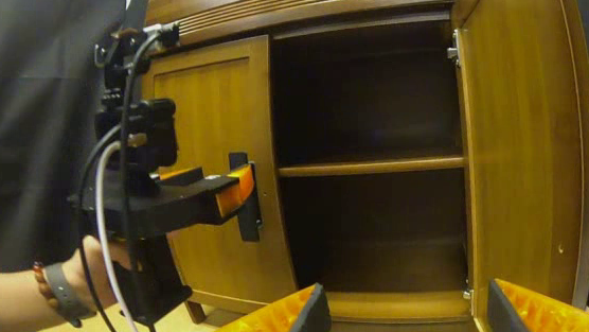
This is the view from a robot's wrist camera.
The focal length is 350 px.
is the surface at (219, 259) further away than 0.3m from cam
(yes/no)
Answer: yes
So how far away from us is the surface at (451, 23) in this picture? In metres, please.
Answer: approx. 0.387m
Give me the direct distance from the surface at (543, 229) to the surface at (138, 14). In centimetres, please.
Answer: approx. 168.3cm
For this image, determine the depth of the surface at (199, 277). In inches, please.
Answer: approx. 25.4in
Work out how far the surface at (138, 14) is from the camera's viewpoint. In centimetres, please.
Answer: approx. 132.3cm
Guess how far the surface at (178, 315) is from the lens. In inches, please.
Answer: approx. 29.7in
